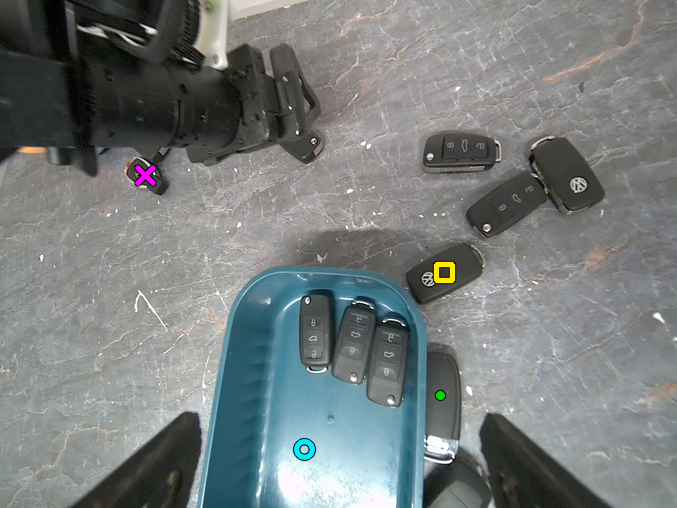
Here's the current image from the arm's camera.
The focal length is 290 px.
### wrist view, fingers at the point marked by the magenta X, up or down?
up

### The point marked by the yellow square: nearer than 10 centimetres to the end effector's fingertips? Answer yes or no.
no

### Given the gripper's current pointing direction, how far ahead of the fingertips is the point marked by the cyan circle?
around 10.7 centimetres

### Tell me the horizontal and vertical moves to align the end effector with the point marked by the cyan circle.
left by 3.9 centimetres / down by 18.2 centimetres

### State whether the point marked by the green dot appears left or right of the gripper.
right

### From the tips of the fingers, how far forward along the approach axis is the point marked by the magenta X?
around 32.2 centimetres

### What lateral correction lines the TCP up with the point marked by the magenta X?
left by 26.4 centimetres

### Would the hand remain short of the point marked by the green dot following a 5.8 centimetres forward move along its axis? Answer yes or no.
yes

